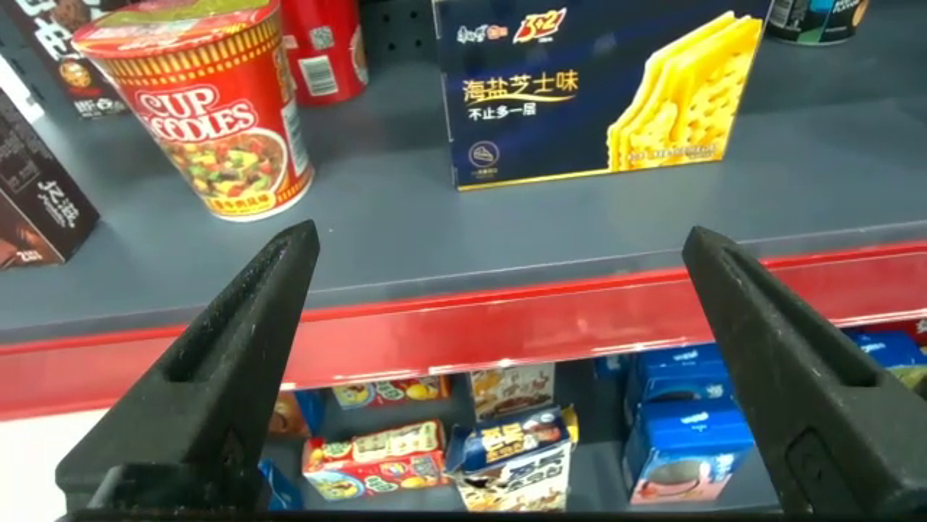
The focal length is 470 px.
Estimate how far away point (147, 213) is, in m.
0.300
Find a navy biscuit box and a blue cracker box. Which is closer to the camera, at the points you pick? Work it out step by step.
Navy biscuit box: pixel (594, 84), depth ~ 24.6 cm
Blue cracker box: pixel (690, 441), depth ~ 46.2 cm
Depths: 24.6 < 46.2
Closer: navy biscuit box
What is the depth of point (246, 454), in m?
0.084
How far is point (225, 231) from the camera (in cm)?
27.9
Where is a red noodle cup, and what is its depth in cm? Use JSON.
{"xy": [189, 52], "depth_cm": 20.5}
